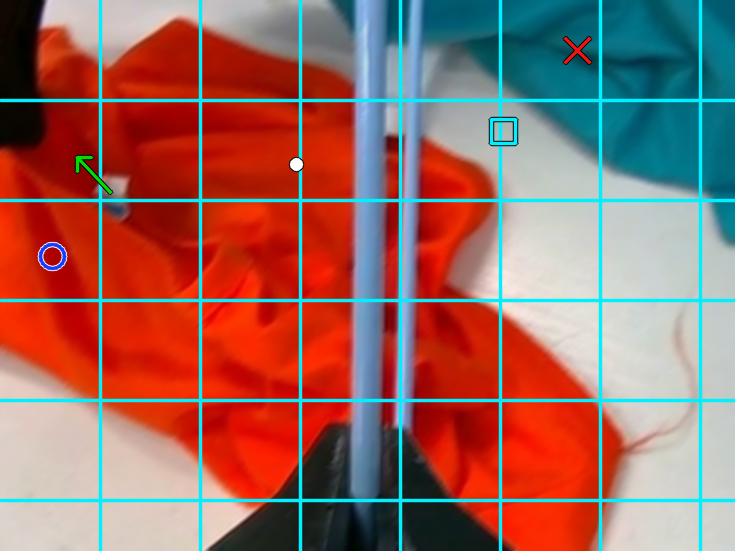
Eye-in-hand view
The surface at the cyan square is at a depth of 46.8 centimeters.
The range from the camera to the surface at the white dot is 44.1 centimeters.
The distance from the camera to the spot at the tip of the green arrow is 46.7 centimeters.
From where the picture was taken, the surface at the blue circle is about 45.1 centimeters away.
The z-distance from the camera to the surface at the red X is 45.0 centimeters.
